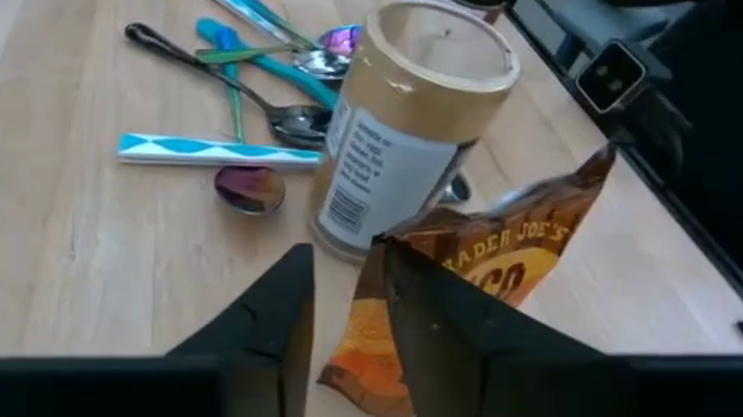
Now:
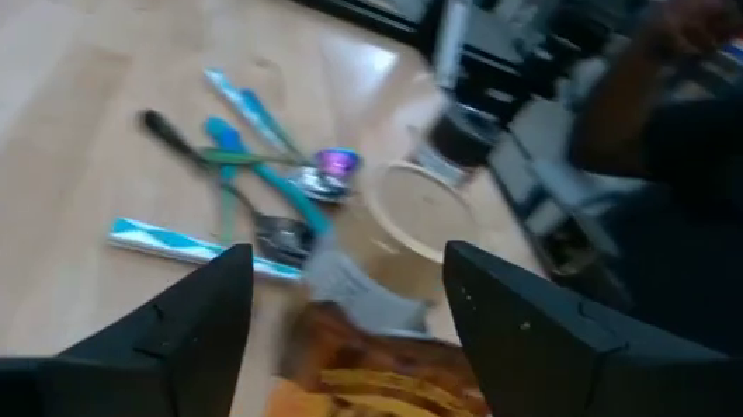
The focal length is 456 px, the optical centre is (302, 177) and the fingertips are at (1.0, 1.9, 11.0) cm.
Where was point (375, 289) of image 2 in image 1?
[401, 141]
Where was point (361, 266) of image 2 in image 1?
[380, 117]
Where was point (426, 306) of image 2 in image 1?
[462, 149]
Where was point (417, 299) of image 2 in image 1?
[454, 142]
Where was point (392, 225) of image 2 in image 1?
[408, 61]
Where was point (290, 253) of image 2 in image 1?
[307, 137]
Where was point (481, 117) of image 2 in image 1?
out of view
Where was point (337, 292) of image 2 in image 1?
[359, 154]
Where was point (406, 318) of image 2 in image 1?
[442, 169]
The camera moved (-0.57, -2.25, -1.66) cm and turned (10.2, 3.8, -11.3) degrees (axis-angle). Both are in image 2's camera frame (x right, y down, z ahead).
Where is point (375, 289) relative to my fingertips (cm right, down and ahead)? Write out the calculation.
In image 1: (401, 141)
Lens distortion: small
Without the rotation = (401, 141) rotated by (-10.2, -3.8, 11.3) degrees = (367, 239)
Shift in y = 239 - 289 = -50 px
Pixels from centre = 239 - 177 = 62 px
Depth = (focal length × move down - pixels from centre × move ahead) / shift = (456 × (-2.25) - 62 × (-1.66)) / (-50) = (-1026 - (-102.92)) / (-50) = -923.08 / (-50) = 18.5 cm
Right of the camera = (x - centre x) × depth / focal length = (375 - 302) × 18.5 / 456 = 3.0 cm
Down from the camera = (y - centre y) × depth / focal length = (289 - 177) × 18.5 / 456 = 4.5 cm
Offset = (right, down, depth) - fingertips = (3.0, 4.5, 18.5) - (1.0, 1.9, 11.0) = (2.0, 2.6, 7.5) cm
Between the fingers? no
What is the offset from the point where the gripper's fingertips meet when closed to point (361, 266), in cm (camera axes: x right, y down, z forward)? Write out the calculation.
In image 1: (380, 117)
Lens distortion: small
Without the rotation = (380, 117) rotated by (-10.2, -3.8, 11.3) degrees = (351, 211)
Shift in y = 211 - 266 = -55 px
Pixels from centre = 211 - 177 = 34 px
Depth = (focal length × move down - pixels from centre × move ahead) / shift = (456 × (-2.25) - 34 × (-1.66)) / (-55) = (-1026 - (-56.44)) / (-55) = -969.56 / (-55) = 17.6 cm
Right of the camera = (x - centre x) × depth / focal length = (361 - 302) × 17.6 / 456 = 2.3 cm
Down from the camera = (y - centre y) × depth / focal length = (266 - 177) × 17.6 / 456 = 3.4 cm
Offset = (right, down, depth) - fingertips = (2.3, 3.4, 17.6) - (1.0, 1.9, 11.0) = (1.3, 1.5, 6.6) cm
Between the fingers? no
